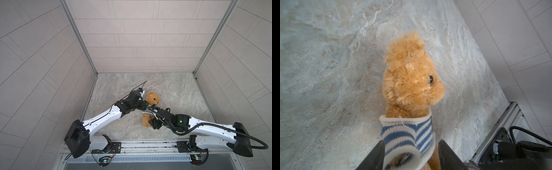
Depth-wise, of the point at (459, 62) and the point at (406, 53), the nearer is the point at (406, 53).
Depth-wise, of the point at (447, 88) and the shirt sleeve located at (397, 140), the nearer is the shirt sleeve located at (397, 140).
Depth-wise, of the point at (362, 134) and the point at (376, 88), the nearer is the point at (362, 134).
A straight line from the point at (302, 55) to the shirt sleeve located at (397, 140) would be 11 inches long.
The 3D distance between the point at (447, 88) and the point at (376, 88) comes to 10 inches.
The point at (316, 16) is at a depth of 9 inches.
